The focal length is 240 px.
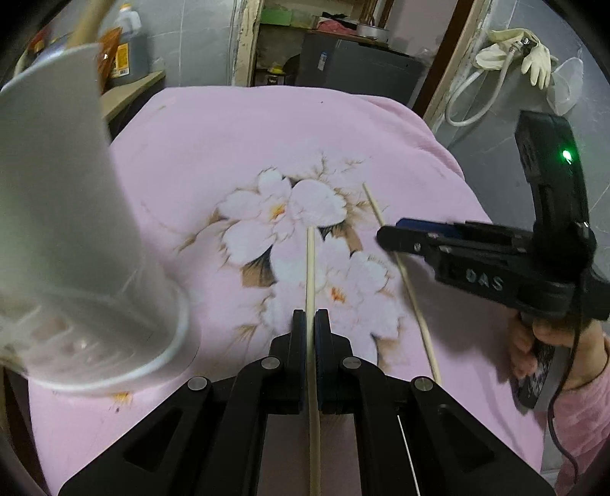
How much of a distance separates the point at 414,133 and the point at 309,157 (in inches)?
8.04

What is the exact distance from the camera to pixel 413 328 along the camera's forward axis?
0.461ft

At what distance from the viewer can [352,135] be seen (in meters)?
0.266

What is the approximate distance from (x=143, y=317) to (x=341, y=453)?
0.359 ft

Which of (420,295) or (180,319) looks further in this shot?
(420,295)

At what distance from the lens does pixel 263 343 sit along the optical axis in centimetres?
11.7

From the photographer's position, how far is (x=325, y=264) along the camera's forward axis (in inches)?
6.00

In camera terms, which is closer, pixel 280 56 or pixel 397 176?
pixel 397 176

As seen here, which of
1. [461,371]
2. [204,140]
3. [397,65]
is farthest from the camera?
[397,65]

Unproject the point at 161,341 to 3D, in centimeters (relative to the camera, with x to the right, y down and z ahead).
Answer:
(-6.1, 3.5, 8.0)

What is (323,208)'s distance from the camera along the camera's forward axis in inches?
7.14

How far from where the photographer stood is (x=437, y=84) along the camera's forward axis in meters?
0.607

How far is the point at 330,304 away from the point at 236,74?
27.32 inches

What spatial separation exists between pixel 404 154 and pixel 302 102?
166 millimetres

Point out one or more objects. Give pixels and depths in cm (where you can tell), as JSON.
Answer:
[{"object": "blurred white cup", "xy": [69, 229]}, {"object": "thin wooden chopstick", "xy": [310, 267], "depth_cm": 14.8}]

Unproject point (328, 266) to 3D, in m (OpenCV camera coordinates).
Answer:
(0.014, 0.006, 0.151)

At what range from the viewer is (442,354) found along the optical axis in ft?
0.439

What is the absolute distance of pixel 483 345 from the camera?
0.466 ft
